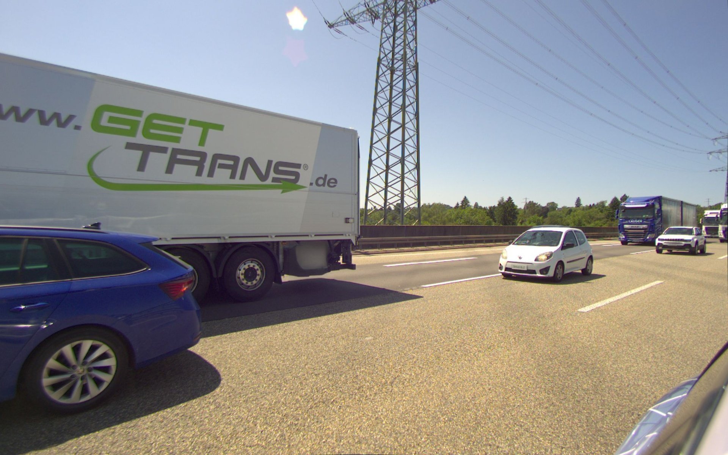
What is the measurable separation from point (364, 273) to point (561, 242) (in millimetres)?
5630

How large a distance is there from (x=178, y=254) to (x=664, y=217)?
122 ft

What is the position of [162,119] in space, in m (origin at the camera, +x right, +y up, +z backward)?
(-3.25, 1.65, -6.21)

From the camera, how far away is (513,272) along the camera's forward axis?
10.6 metres

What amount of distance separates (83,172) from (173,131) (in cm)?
143

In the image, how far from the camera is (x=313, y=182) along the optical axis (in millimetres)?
8113

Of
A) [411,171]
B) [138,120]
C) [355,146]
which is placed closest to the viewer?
[138,120]

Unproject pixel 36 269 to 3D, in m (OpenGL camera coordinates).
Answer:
(-2.51, -0.34, -2.93)

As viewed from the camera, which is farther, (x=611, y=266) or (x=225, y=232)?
(x=611, y=266)

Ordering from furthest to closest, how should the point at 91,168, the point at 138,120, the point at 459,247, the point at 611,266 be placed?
the point at 459,247
the point at 611,266
the point at 138,120
the point at 91,168

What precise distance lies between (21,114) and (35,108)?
0.20m

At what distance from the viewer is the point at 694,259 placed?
1672 centimetres

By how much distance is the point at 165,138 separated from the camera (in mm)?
6221

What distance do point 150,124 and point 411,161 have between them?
54.4 metres

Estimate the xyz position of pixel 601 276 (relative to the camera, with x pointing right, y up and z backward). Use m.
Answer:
(7.26, -1.54, -11.27)

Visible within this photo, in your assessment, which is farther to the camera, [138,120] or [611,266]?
[611,266]

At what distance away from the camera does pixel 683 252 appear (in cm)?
2096

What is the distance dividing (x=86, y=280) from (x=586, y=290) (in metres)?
9.58

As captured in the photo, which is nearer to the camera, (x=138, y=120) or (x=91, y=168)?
(x=91, y=168)

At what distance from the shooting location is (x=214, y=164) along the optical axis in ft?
22.1

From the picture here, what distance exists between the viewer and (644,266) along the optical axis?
45.7 ft

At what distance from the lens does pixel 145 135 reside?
19.7 ft

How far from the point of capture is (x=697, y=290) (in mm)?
8847
